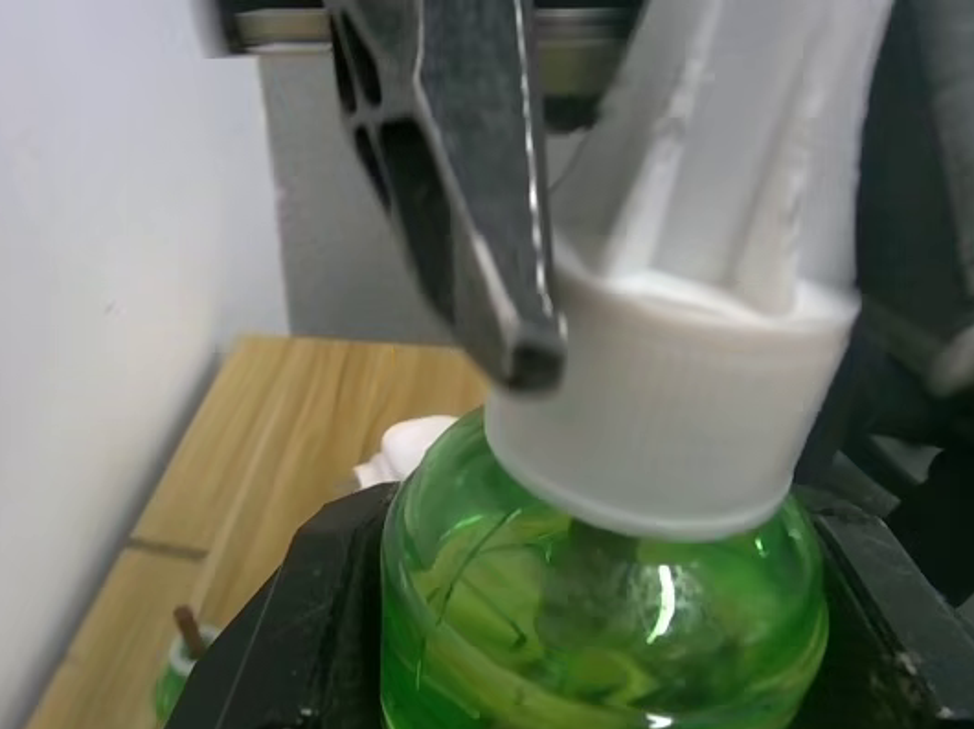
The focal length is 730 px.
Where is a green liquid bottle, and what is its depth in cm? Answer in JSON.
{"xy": [679, 674], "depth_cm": 6.2}
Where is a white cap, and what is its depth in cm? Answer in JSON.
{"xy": [706, 347], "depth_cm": 5.1}
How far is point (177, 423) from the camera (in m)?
0.449
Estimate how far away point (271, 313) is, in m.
0.619
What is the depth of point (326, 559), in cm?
7.0
